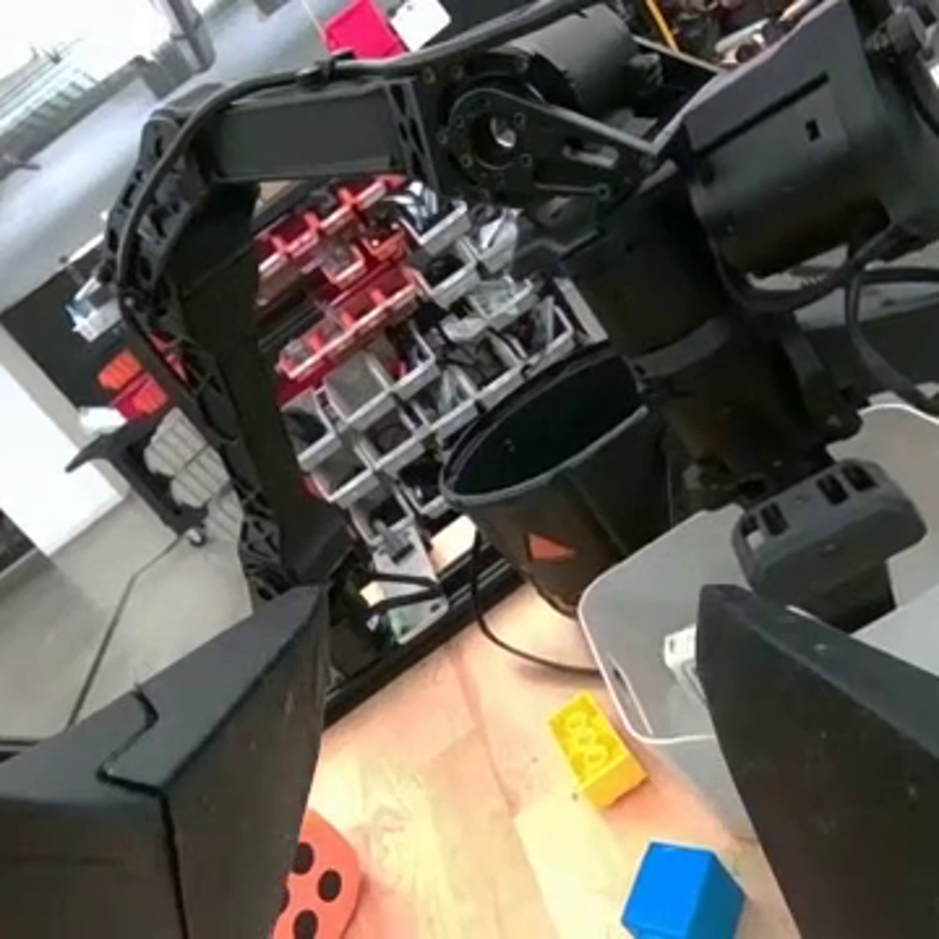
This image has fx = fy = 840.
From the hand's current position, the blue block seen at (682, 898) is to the right.
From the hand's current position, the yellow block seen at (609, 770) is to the right.
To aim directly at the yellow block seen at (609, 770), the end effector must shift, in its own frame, down.
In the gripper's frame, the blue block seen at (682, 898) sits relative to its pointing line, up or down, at 222 mm down.
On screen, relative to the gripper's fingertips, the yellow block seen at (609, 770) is lower.
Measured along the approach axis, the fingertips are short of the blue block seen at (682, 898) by 160 mm.
